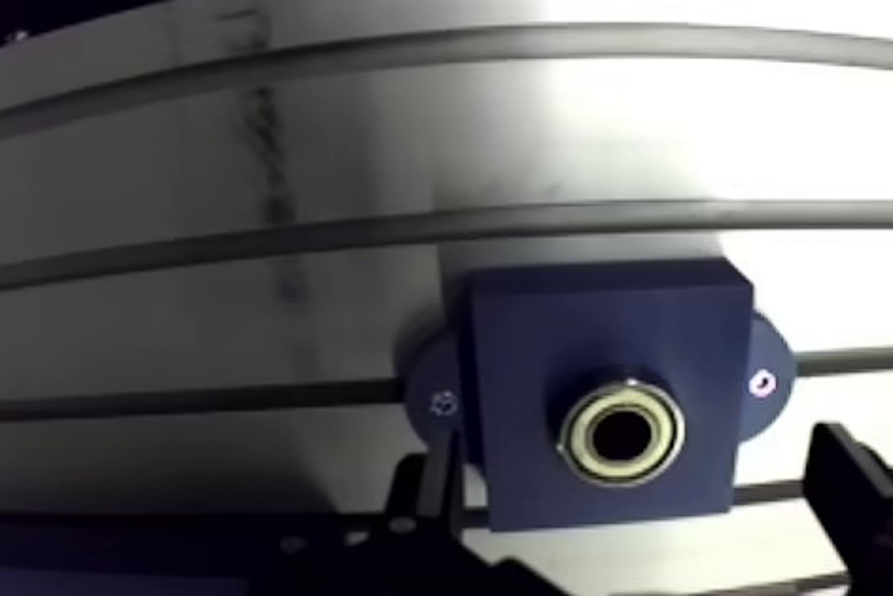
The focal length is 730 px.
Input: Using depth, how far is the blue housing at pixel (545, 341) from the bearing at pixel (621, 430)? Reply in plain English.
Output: About 1.3 inches apart.
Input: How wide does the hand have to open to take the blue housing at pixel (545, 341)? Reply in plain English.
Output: roughly 3.0 inches
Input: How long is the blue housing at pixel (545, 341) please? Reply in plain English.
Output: It's about 4.6 inches long.
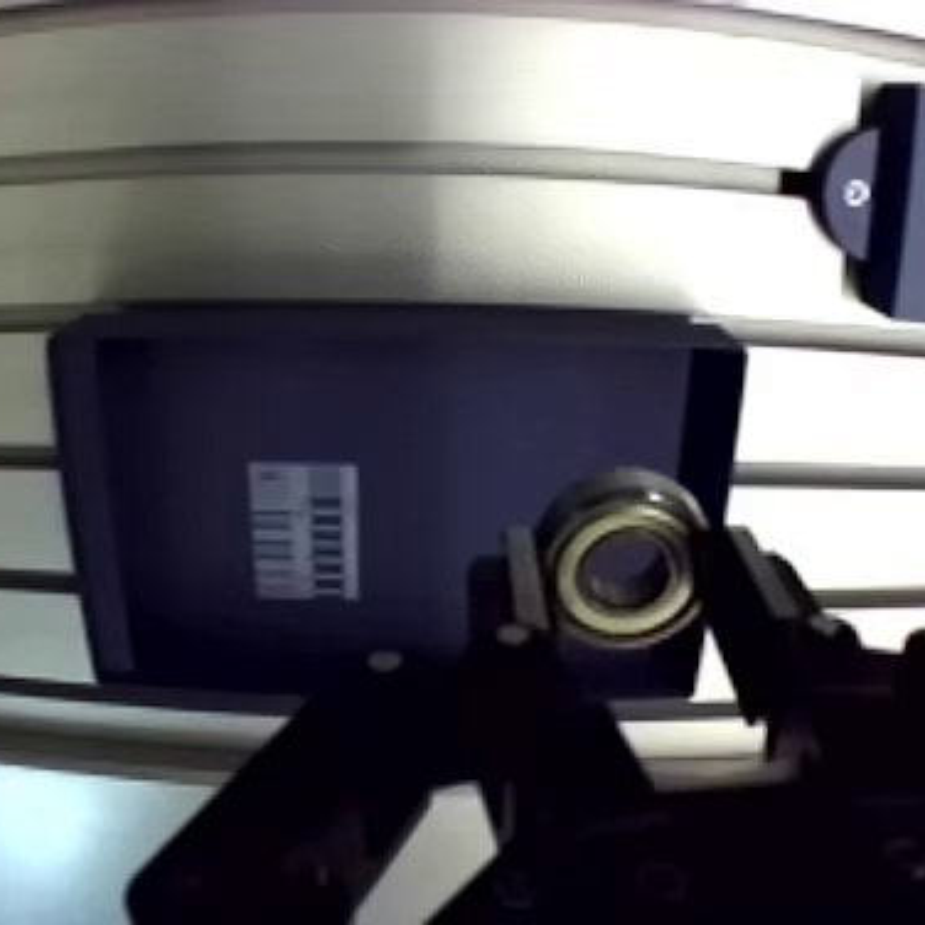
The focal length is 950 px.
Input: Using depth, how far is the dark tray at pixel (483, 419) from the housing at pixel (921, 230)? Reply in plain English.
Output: About 6.0 inches apart.
